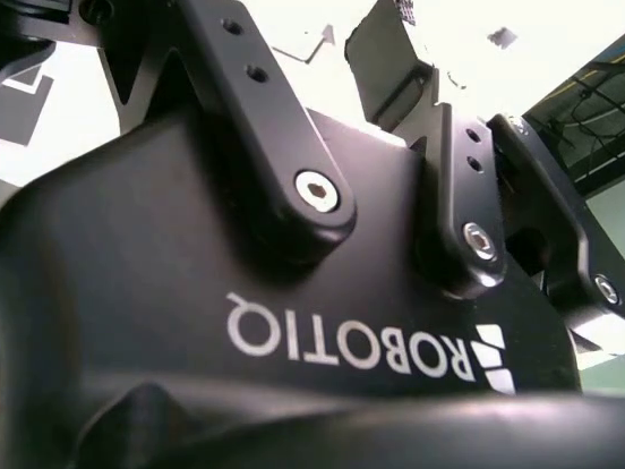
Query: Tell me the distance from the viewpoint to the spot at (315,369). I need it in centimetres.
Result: About 6.5 centimetres.
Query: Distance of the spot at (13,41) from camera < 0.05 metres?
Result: No.
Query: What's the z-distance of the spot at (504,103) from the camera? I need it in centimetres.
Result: About 20.1 centimetres.
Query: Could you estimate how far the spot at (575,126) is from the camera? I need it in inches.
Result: About 48.8 inches.
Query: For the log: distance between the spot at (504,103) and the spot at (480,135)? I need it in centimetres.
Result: About 10.4 centimetres.
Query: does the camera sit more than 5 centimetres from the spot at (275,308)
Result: Yes.
